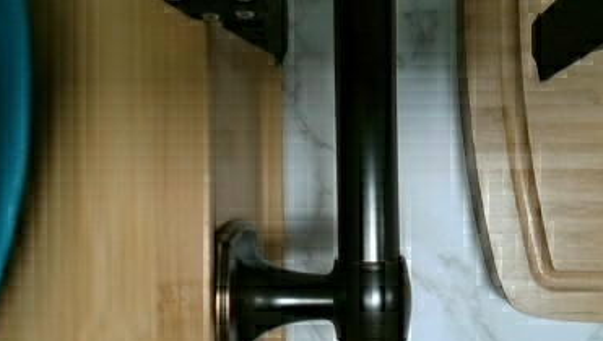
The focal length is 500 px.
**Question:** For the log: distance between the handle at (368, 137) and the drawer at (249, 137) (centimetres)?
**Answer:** 6.4 cm.

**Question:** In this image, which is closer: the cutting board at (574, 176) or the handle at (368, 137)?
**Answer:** The handle.

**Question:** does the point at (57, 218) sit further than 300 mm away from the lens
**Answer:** No.

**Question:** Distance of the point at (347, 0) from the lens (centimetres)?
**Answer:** 17.2 cm.

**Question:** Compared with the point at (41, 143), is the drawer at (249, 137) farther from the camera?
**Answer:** Yes.

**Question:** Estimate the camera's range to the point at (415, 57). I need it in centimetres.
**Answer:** 25.6 cm.

